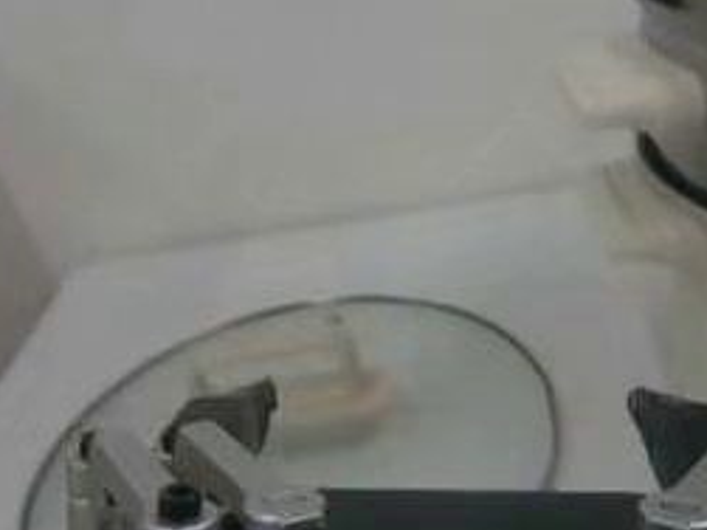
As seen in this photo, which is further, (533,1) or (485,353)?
(533,1)

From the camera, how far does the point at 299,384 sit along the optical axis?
1.612 ft

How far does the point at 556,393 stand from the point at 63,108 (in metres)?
0.435

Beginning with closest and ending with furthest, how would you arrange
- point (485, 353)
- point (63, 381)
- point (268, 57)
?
point (485, 353) → point (63, 381) → point (268, 57)

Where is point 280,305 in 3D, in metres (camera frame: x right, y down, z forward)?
(-0.048, 0.026, 0.642)

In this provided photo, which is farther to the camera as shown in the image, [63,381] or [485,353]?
[63,381]

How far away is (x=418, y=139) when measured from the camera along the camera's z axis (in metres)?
0.711

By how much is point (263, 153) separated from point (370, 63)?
11.2cm

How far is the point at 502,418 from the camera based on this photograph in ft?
1.591

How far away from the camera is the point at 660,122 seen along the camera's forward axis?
32.5 cm

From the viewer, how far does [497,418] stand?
0.486m

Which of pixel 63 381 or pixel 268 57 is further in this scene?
pixel 268 57

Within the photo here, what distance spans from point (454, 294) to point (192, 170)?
0.249 meters

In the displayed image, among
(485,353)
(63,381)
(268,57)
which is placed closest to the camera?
(485,353)

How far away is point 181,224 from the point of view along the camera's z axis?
757 millimetres

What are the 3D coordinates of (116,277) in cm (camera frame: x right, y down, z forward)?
(-18.0, 0.8, 73.1)

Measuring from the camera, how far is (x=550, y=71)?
0.677m

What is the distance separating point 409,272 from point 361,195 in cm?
11.4

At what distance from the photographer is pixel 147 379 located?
0.589m

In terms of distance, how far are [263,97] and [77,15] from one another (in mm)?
146

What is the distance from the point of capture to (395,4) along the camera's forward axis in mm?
659

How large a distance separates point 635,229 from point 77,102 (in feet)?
1.585

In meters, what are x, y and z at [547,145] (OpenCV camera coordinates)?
(0.151, -0.093, 0.706)
